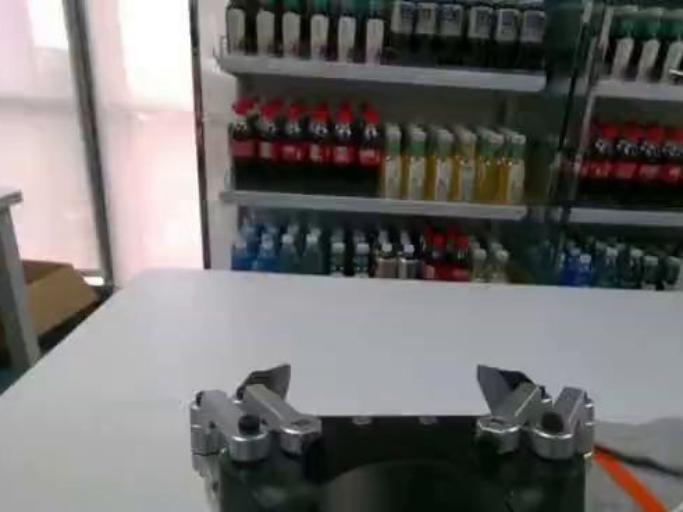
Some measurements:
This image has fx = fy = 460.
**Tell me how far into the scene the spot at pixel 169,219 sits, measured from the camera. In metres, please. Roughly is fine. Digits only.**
2.02

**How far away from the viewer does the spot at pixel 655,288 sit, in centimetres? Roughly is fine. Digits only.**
141

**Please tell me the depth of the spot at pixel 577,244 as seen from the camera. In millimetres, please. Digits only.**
1517

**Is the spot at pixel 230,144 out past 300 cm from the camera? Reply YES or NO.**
NO

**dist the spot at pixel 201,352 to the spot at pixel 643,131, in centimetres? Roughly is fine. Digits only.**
149

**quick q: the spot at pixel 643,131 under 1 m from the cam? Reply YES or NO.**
NO

